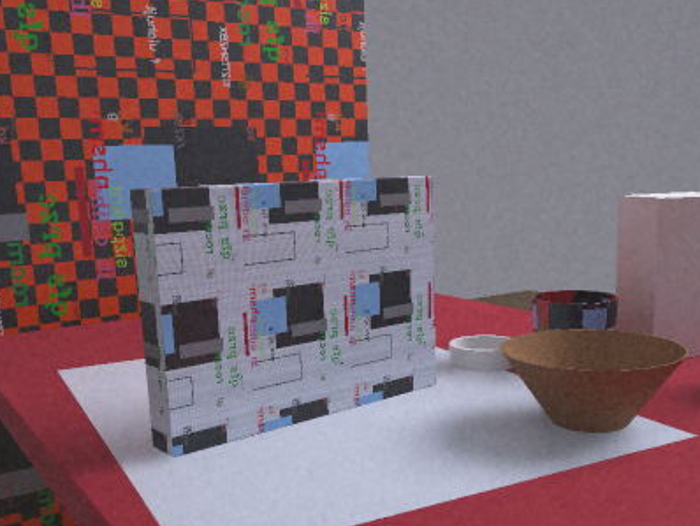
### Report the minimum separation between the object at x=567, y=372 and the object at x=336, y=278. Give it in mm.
82

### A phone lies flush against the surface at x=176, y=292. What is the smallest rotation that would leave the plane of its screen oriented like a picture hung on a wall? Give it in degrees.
0

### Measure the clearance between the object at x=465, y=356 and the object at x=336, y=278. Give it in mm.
50

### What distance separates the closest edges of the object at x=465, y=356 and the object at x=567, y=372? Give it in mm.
92

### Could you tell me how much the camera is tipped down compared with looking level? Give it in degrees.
7

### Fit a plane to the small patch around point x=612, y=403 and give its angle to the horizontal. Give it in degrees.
55

